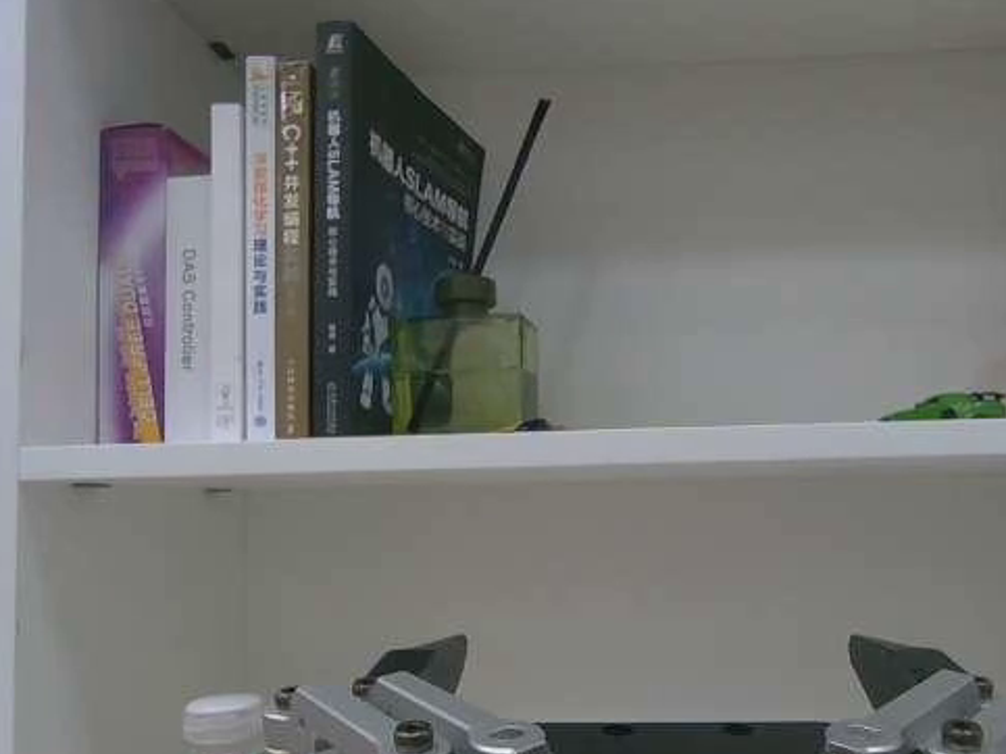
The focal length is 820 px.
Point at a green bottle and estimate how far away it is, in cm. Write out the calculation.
Location: (463, 363)
Edges: (396, 353), (536, 353)
Apparent size = 536 − 396 = 140 px
True size ≈ 9.2 cm
Depth = focal length × true size / apparent size = 820 × 9.2 / 140 = 53.9 cm
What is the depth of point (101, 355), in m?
0.496
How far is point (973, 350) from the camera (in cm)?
64.2
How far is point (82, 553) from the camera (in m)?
0.479
